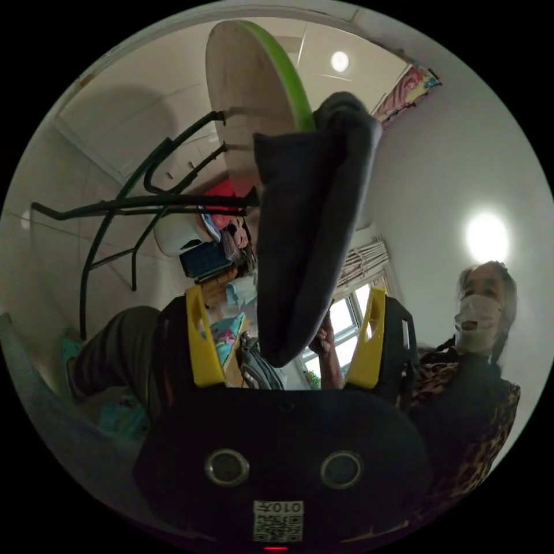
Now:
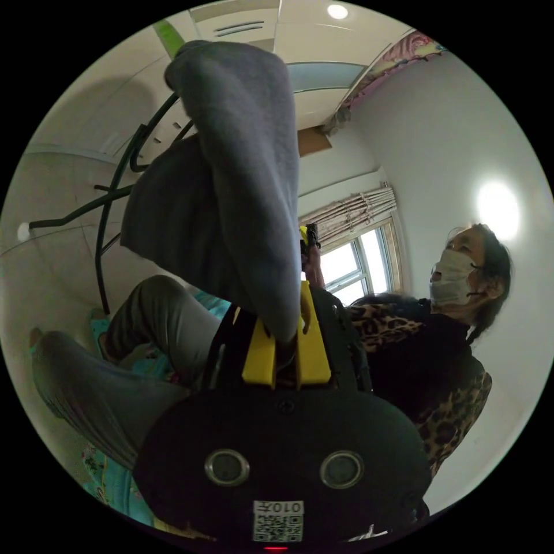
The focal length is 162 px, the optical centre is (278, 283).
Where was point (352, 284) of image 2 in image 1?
[349, 340]
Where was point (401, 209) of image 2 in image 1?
[393, 261]
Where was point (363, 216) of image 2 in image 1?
[358, 270]
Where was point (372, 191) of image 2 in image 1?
[365, 246]
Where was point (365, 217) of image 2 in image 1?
[360, 272]
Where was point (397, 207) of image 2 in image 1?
[389, 259]
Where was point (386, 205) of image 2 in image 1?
[379, 258]
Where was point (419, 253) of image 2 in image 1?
[413, 302]
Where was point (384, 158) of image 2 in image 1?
[375, 214]
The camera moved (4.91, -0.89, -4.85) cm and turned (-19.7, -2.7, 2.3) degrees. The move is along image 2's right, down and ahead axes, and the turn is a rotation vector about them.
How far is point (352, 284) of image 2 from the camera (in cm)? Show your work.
Same point in image 1: (349, 340)
Lens distortion: too large to triangulate
Estimated depth ≈ 347.3 cm
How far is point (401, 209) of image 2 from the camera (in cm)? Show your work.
Same point in image 1: (393, 261)
Lens distortion: too large to triangulate
Estimated depth ≈ 238.8 cm
